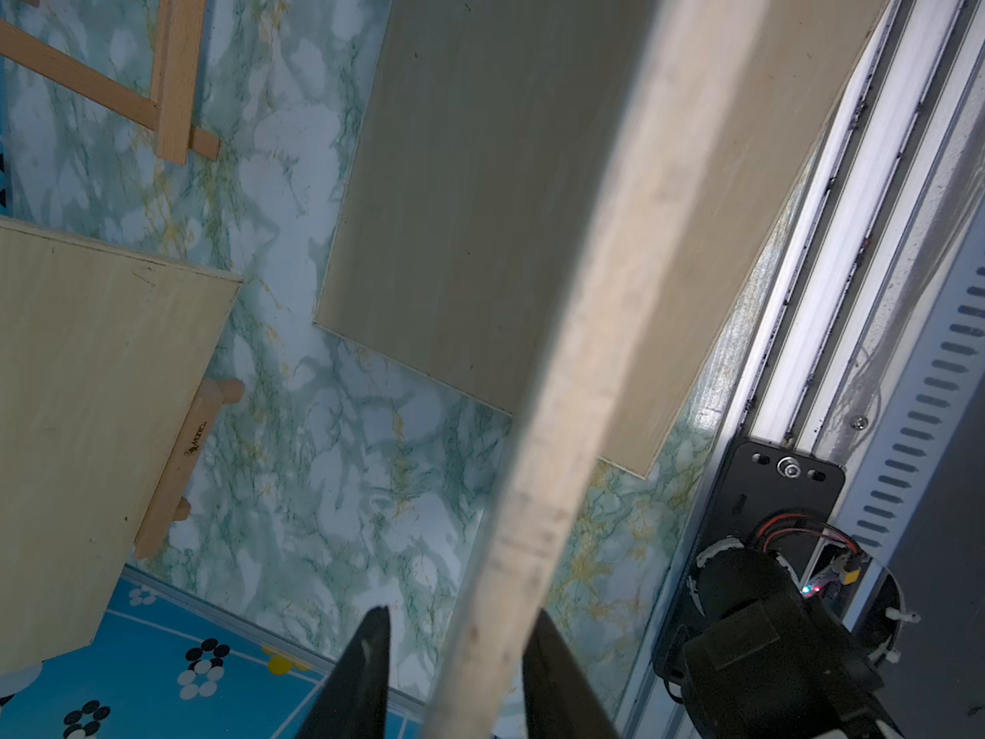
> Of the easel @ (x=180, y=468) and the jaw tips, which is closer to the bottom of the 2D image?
the jaw tips
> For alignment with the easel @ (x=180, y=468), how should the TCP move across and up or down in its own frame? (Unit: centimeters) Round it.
26 centimeters to the left and 19 centimeters down
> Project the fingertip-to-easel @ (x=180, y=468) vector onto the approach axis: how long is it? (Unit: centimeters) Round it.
30 centimeters
